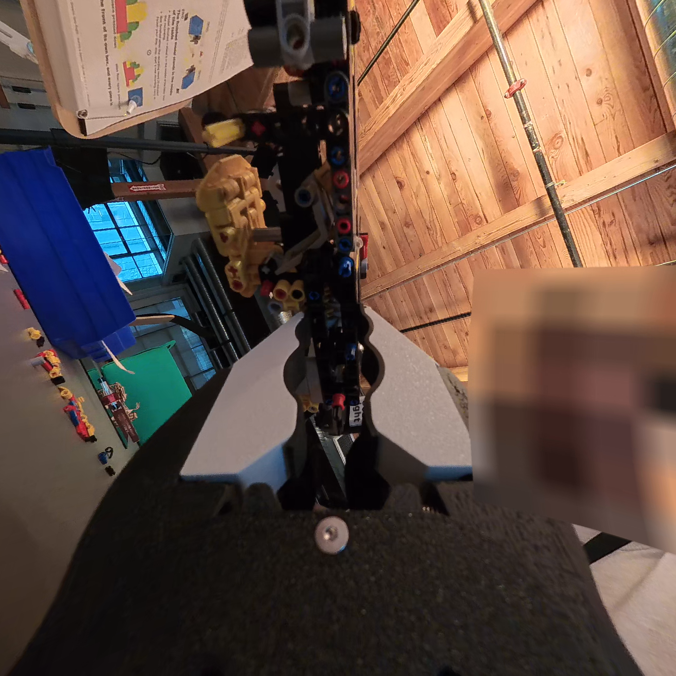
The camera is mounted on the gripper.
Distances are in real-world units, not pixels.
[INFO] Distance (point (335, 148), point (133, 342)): 669 mm
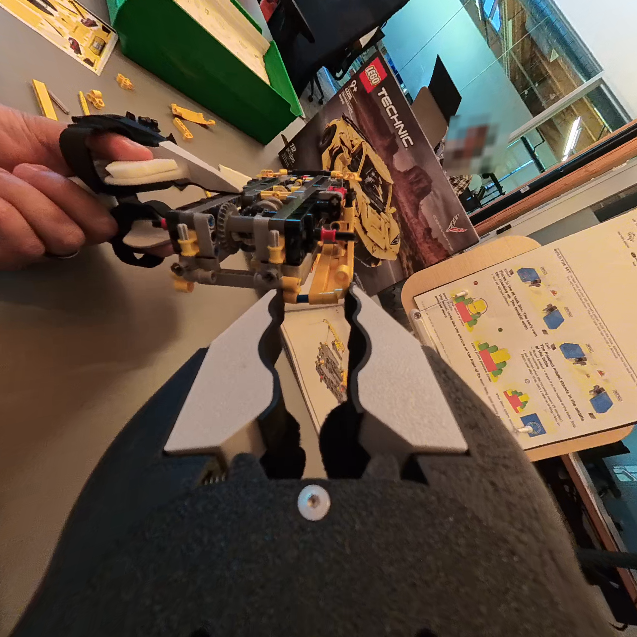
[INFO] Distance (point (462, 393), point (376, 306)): 51 mm
